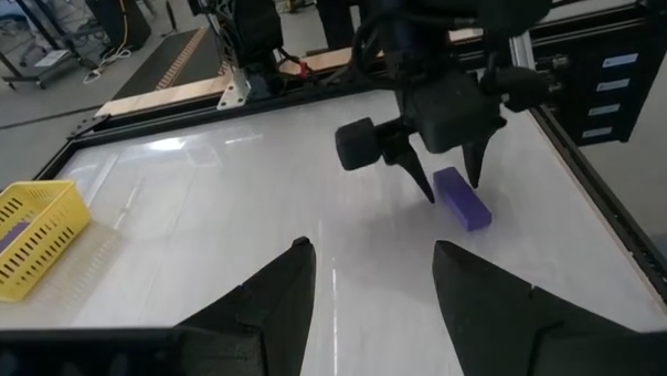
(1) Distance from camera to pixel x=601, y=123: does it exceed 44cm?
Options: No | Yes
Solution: Yes
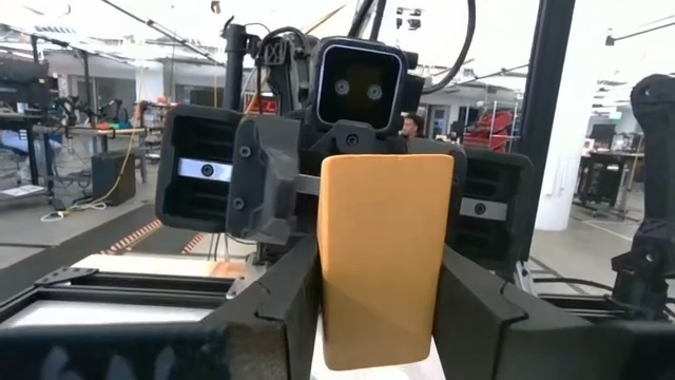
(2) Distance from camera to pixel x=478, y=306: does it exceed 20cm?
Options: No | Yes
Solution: No
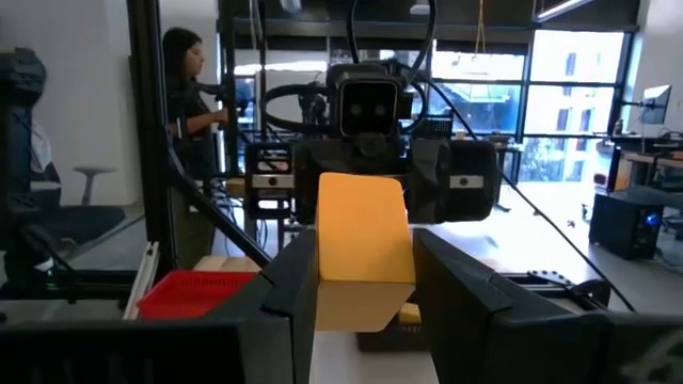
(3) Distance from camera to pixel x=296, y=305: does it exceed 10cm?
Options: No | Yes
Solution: No
